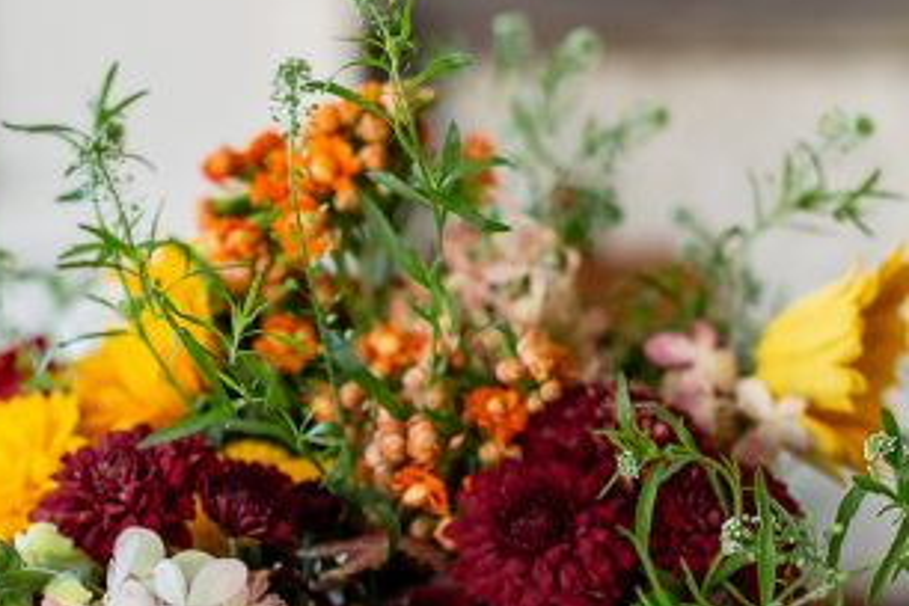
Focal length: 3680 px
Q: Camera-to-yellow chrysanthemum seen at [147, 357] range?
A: 108.5 centimeters
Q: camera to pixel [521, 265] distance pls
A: 112.7 centimeters
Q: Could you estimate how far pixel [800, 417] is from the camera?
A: 109.7 centimeters
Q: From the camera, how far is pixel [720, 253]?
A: 117.0 centimeters
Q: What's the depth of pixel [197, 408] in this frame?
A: 105.2 centimeters
